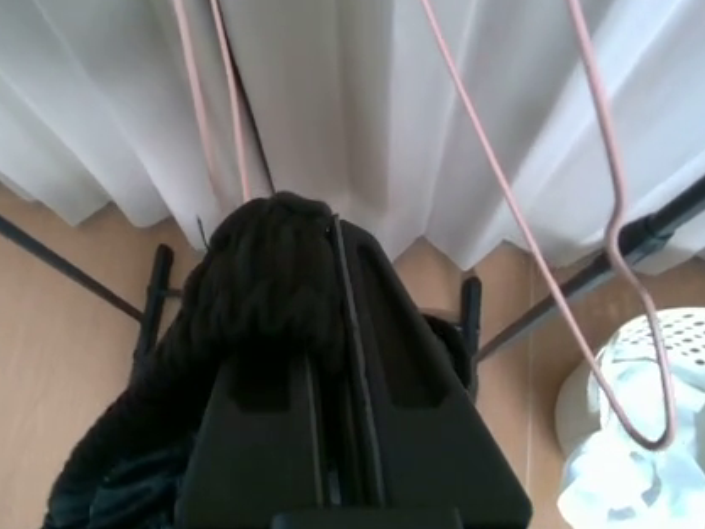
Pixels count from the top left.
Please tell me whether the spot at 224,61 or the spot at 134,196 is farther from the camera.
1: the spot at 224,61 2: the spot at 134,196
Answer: 2
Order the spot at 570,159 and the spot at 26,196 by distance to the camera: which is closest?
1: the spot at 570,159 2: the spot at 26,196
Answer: 1
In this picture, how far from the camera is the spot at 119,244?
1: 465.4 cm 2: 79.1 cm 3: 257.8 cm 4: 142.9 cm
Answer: 4
